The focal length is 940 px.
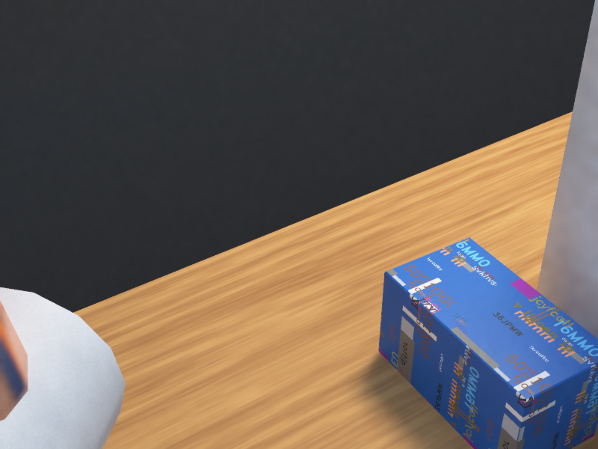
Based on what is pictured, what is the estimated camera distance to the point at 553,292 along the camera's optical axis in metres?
0.62

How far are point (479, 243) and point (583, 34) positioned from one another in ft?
2.17

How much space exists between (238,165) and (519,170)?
0.34 meters

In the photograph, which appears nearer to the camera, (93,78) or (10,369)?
(10,369)

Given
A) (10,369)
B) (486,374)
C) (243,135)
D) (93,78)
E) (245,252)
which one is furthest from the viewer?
(243,135)

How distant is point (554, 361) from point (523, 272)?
0.17m

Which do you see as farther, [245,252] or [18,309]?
[245,252]

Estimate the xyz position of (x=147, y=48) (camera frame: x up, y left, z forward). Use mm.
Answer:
(163, 140, 876)

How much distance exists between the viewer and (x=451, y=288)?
0.56 meters

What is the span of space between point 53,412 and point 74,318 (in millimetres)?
44

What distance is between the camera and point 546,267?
0.63 meters

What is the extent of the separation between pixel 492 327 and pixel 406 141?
64.7cm

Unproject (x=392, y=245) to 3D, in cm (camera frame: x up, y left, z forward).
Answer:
(-1.5, -7.0, 70.0)

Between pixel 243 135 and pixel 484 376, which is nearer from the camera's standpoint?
pixel 484 376

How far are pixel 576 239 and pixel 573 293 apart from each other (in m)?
0.04

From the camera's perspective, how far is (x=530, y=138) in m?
0.82

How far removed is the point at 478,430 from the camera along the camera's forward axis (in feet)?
1.75

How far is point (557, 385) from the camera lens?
494mm

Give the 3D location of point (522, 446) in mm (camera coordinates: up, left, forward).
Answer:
(-119, -120, 509)

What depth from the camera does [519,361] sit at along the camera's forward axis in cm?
50.7

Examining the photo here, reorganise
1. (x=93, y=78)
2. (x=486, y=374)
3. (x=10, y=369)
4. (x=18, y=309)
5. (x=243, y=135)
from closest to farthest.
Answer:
(x=10, y=369) → (x=18, y=309) → (x=486, y=374) → (x=93, y=78) → (x=243, y=135)

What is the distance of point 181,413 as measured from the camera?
565mm

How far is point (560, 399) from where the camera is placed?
505 mm
